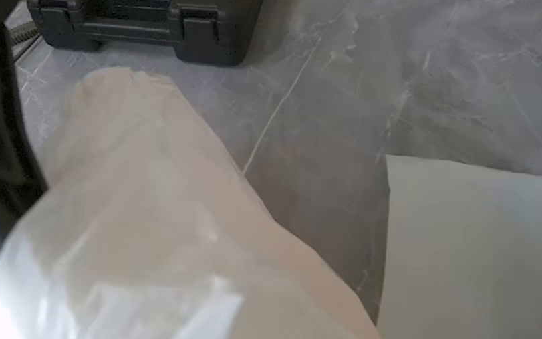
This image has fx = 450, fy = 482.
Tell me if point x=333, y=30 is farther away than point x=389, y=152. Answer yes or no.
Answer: yes
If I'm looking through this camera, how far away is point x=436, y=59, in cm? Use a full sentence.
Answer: The distance between the camera and point x=436, y=59 comes out to 45.0 cm.
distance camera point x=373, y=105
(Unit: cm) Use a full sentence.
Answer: The range from the camera to point x=373, y=105 is 42.3 cm.
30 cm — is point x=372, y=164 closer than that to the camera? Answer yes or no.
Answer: no
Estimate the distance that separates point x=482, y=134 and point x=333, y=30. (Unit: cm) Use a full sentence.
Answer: Measured in 3D, the distance from point x=482, y=134 to point x=333, y=30 is 16.0 cm.
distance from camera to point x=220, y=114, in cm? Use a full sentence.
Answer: Measured from the camera, point x=220, y=114 is 42.0 cm away.
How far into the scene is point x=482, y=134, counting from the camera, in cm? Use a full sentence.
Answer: Point x=482, y=134 has a depth from the camera of 40.8 cm.
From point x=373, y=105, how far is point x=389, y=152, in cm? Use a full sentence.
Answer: The distance separating point x=373, y=105 and point x=389, y=152 is roughly 4.7 cm.
